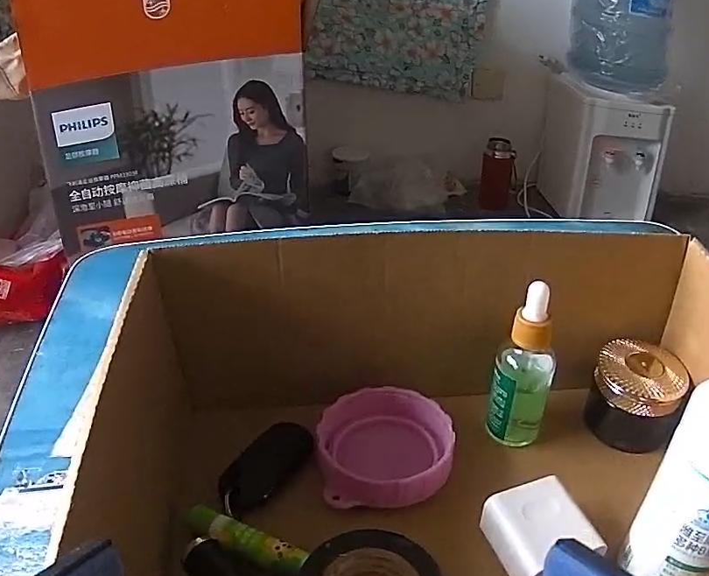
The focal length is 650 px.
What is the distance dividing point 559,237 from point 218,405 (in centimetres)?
22.2

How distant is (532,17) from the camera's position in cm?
157.9

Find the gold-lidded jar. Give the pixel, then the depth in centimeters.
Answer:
(635, 396), 33.7 centimeters

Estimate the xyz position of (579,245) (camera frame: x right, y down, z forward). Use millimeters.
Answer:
(125, -26, 350)

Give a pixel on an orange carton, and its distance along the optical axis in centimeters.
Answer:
(171, 85), 97.5 centimeters

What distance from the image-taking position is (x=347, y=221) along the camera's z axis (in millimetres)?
1617

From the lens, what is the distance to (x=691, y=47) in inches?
63.16

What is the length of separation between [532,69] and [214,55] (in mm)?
1002

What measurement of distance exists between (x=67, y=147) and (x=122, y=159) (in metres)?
0.096

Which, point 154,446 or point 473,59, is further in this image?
point 473,59

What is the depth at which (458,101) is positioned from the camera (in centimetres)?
169.1

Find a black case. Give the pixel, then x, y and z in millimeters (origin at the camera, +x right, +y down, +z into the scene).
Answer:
(265,465), at (-47, 94, 337)

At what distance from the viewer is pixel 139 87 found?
3.153 ft

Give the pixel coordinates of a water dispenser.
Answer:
[611,144]

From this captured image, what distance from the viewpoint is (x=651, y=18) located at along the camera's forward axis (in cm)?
136.6

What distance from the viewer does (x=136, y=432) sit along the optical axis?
0.885 feet

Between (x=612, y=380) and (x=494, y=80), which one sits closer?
(x=612, y=380)

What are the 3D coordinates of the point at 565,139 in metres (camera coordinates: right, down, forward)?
(0.541, -0.395, 1.601)

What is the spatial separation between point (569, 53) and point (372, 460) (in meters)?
1.510

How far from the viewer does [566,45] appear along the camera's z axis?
1613 mm

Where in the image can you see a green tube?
(244, 536)

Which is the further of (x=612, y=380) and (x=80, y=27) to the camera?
(x=80, y=27)
